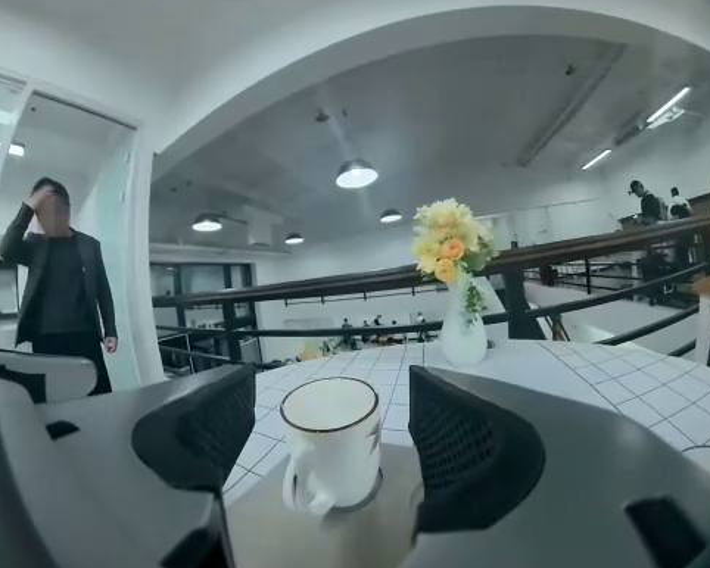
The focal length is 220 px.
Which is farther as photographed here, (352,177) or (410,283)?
(352,177)

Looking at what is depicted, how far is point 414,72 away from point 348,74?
78.8 centimetres

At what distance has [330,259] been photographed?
19.323 feet

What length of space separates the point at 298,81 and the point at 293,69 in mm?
87

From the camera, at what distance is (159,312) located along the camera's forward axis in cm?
371.9

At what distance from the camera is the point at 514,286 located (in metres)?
0.707

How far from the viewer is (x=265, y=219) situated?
4.483 m

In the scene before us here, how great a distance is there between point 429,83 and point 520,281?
111.01 inches

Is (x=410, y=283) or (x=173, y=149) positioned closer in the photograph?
(x=410, y=283)

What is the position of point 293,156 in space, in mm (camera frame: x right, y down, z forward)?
(-956, -2047, 3142)

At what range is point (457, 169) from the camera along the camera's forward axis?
4.364 meters

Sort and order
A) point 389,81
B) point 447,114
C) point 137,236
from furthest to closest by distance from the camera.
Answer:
point 447,114 > point 389,81 > point 137,236

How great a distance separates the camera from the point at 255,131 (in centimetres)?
237.9

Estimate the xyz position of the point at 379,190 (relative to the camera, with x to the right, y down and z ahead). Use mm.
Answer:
(585, -2119, 4816)

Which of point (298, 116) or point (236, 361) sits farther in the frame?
point (298, 116)

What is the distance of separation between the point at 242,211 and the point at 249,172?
3.398 feet

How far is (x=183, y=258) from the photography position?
3966 millimetres

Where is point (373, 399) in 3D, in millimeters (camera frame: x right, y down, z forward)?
(15, 88, 163)

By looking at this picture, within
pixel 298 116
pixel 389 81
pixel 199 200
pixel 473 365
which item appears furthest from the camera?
pixel 199 200

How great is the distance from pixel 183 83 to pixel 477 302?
8.221ft

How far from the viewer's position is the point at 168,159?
1262 mm

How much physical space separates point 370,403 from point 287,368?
1.511ft

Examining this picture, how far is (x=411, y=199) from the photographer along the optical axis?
192.20 inches
